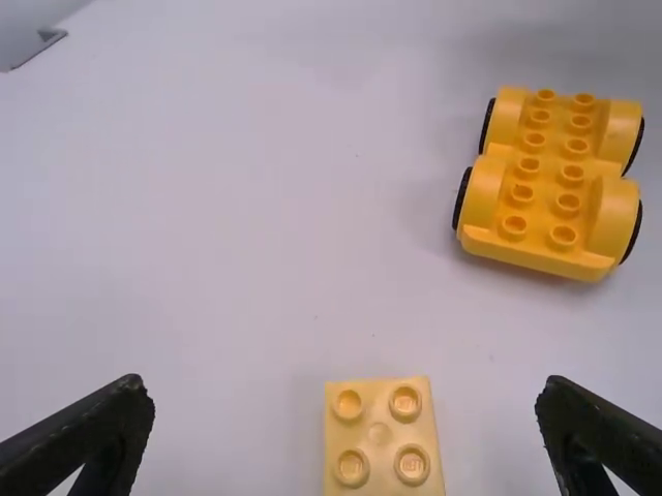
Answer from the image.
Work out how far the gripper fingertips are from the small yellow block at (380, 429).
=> The gap is 16mm.
